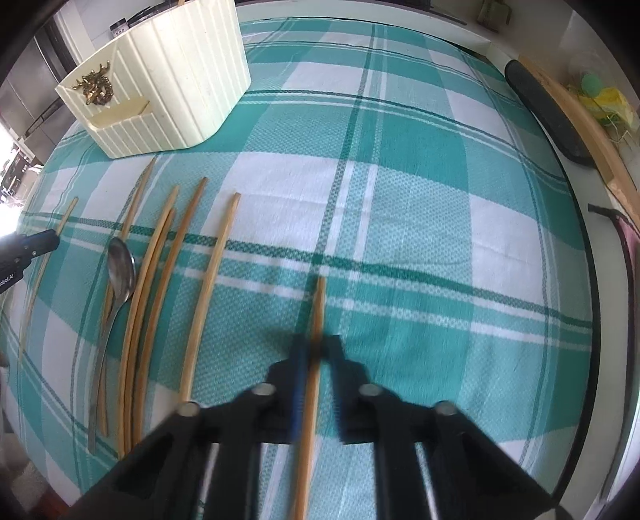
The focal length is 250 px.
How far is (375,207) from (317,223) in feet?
0.127

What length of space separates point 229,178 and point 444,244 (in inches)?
6.03

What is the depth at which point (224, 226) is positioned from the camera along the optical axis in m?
0.143

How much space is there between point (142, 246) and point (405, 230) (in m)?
0.181

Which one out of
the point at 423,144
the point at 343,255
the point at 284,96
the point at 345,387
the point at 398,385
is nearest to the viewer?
the point at 345,387

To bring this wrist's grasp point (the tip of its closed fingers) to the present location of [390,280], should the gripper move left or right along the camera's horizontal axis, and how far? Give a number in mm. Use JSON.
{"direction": "right", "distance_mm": 41}

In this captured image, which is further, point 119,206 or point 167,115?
point 119,206

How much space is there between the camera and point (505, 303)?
127 mm

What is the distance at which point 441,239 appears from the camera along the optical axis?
14.1cm

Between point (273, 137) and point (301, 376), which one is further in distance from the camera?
point (273, 137)

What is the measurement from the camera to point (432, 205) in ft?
0.487

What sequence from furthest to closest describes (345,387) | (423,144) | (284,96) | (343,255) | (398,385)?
1. (284,96)
2. (423,144)
3. (343,255)
4. (398,385)
5. (345,387)

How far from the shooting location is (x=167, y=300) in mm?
134

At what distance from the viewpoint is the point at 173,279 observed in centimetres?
13.8

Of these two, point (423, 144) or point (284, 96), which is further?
point (284, 96)

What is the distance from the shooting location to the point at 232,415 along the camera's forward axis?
2.53 inches

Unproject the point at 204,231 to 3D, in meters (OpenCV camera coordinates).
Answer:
(-0.072, -0.030, 0.147)

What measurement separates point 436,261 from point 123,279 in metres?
0.201

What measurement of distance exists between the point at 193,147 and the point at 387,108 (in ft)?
0.579

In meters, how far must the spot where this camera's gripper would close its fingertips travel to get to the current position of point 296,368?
0.036

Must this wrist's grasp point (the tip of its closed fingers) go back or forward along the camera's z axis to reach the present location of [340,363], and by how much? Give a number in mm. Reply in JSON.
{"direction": "back", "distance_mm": 30}

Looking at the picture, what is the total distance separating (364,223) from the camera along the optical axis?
0.145 m

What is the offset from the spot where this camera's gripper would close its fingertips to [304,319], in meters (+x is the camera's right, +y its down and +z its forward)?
(-0.007, -0.014, 0.000)

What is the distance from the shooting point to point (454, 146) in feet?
0.544

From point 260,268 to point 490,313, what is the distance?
145 mm

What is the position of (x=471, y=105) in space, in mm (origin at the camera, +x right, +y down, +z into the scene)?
(183, -201, 191)

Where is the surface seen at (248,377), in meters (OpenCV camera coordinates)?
(-0.036, 0.054, 0.121)
